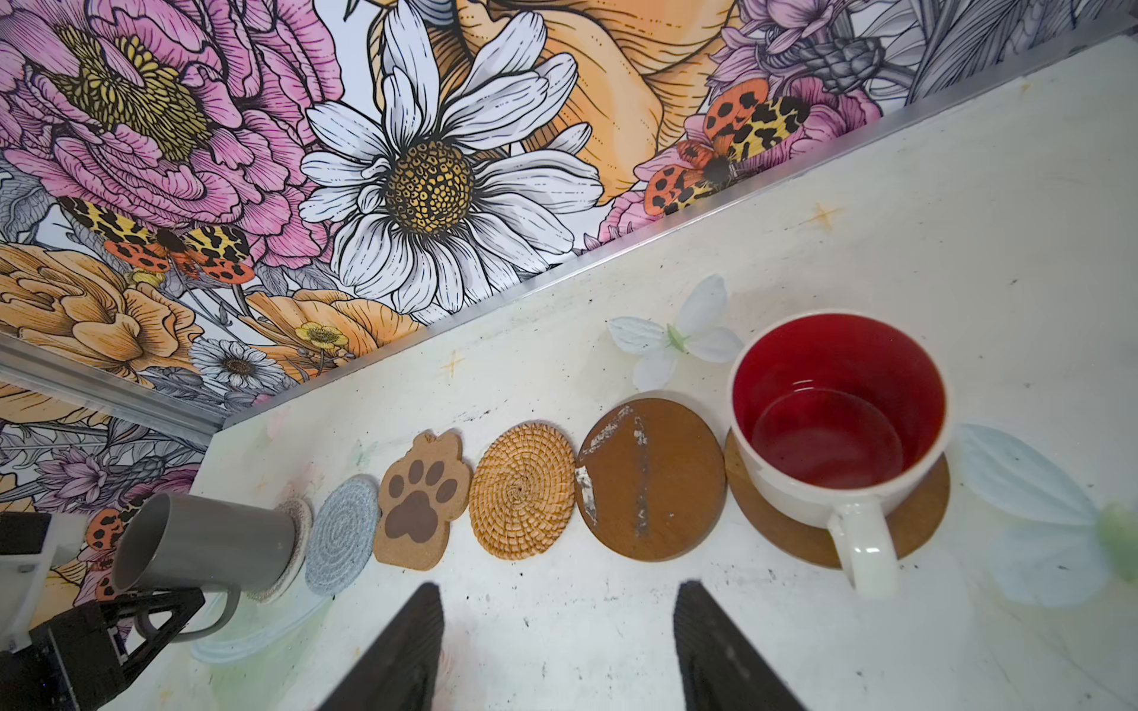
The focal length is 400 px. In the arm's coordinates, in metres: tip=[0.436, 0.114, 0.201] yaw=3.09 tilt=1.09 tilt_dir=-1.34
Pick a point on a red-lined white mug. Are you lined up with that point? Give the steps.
Red-lined white mug: at (795, 493)
Spot straight below the gripper: (706, 624)
Gap right in the image: about 0.062 m
Gap up in the image: about 0.043 m
Image right, in the arm's axes = (cos(yaw), sin(yaw)) = (cos(3.09), sin(3.09)) = (-0.999, 0.052)
Image up, in the arm's axes = (-sin(yaw), cos(yaw)) = (-0.052, -0.999)
Move = gap right * image right + gap up * image up = 0.062 * (-0.999, 0.052) + 0.043 * (-0.052, -0.999) = (-0.064, -0.040) m
New position = tip + move = (0.436, 0.114) + (-0.064, -0.040) = (0.372, 0.074) m
Length of the move = sqrt((-0.064)^2 + (-0.040)^2) = 0.075 m
Lined up (within 0.02 m)? 0.075 >= 0.02, so no
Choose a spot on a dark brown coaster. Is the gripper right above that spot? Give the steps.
Dark brown coaster: at (917, 522)
Spot straight below the gripper: (706, 624)
Gap right in the image: about 0.116 m
Gap up in the image: about 0.040 m
Image right, in the arm's axes = (cos(yaw), sin(yaw)) = (cos(3.09), sin(3.09)) = (-0.999, 0.052)
Image up, in the arm's axes = (-sin(yaw), cos(yaw)) = (-0.052, -0.999)
Move = gap right * image right + gap up * image up = 0.116 * (-0.999, 0.052) + 0.040 * (-0.052, -0.999) = (-0.118, -0.034) m
New position = tip + move = (0.436, 0.114) + (-0.118, -0.034) = (0.318, 0.080) m
Length of the move = sqrt((-0.118)^2 + (-0.034)^2) = 0.123 m
Lined up (within 0.02 m)? 0.123 >= 0.02, so no
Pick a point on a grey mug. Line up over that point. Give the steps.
Grey mug: at (208, 540)
Spot straight below the gripper: (706, 624)
Gap right in the image: about -0.413 m
Gap up in the image: about 0.071 m
Image right, in the arm's axes = (cos(yaw), sin(yaw)) = (cos(3.09), sin(3.09)) = (-0.999, 0.052)
Image up, in the arm's axes = (-sin(yaw), cos(yaw)) = (-0.052, -0.999)
Move = gap right * image right + gap up * image up = -0.413 * (-0.999, 0.052) + 0.071 * (-0.052, -0.999) = (0.409, -0.092) m
New position = tip + move = (0.436, 0.114) + (0.409, -0.092) = (0.845, 0.022) m
Length of the move = sqrt(0.409^2 + (-0.092)^2) = 0.419 m
Lined up to begin with (within 0.02 m)? 0.419 >= 0.02, so no
